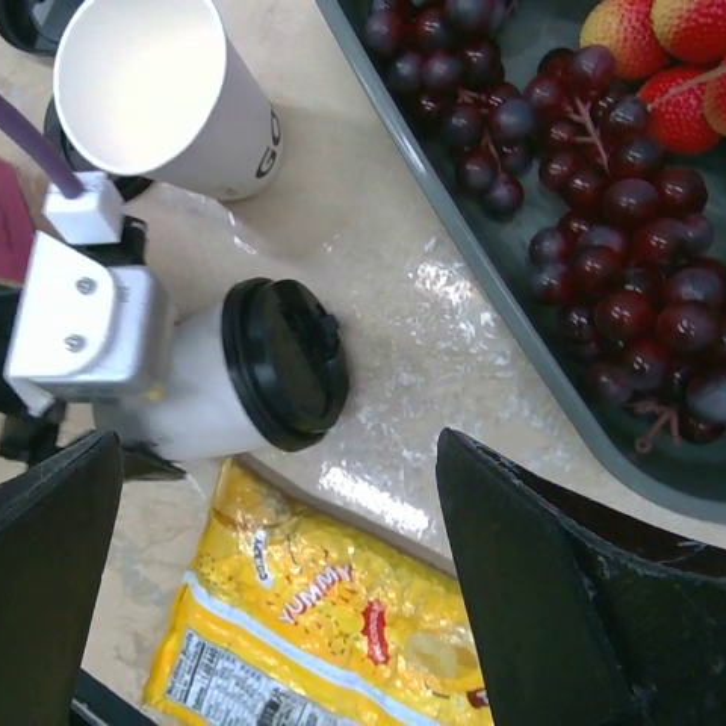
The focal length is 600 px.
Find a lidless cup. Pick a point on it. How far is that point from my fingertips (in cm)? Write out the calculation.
Where the fingertips would meet: at (277, 444), depth: about 14.9 cm
Lidless cup: at (167, 91), depth: about 25.4 cm
Forward = object depth - fingertip depth = 25.4 - 14.9 = 10.5 cm
Right of the fingertips: about -4.8 cm
Down from the fingertips: about -13.9 cm
Total distance = sqrt(forward^2 + right^2 + down^2) = sqrt(10.5^2 + (-4.8)^2 + (-13.9)^2) = 18.1 cm
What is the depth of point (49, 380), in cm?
18.5
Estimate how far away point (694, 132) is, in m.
0.25
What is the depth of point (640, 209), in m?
0.24
